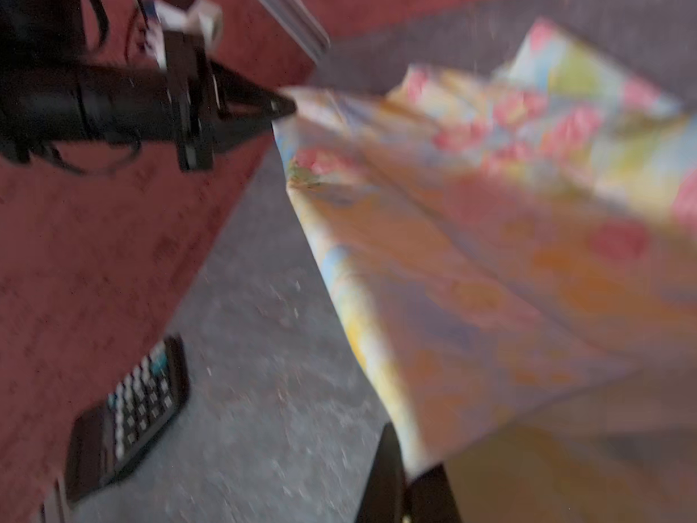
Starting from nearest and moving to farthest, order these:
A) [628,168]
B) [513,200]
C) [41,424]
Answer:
[628,168] < [513,200] < [41,424]

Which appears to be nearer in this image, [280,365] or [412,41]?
[280,365]

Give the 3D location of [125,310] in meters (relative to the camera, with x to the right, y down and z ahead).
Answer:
(-0.320, 0.063, 0.617)

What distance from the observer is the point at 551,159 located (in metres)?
0.26

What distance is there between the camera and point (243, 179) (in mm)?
679

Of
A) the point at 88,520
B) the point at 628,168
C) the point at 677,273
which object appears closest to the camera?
the point at 677,273

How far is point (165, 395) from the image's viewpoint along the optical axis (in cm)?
48.3

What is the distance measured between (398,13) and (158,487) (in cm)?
63.2

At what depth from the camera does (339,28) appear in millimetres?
645

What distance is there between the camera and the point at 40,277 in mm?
548

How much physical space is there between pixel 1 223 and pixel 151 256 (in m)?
0.16

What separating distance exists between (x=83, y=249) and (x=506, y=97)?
56.6 cm

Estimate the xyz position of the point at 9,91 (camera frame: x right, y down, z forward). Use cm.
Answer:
(-22.2, -10.7, 27.9)

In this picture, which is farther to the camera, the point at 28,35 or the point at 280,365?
the point at 280,365

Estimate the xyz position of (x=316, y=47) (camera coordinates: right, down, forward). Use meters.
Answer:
(-0.055, -0.365, 0.684)

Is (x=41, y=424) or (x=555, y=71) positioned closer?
(x=555, y=71)

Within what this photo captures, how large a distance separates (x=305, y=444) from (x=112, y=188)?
0.44m

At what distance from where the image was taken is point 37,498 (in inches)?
23.90

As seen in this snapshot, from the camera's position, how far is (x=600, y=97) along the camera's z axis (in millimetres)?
255

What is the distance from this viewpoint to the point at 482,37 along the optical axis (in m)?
0.38

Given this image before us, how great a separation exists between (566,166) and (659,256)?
8.8 cm

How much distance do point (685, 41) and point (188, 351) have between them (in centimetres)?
58.1

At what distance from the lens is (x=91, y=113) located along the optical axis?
0.29m
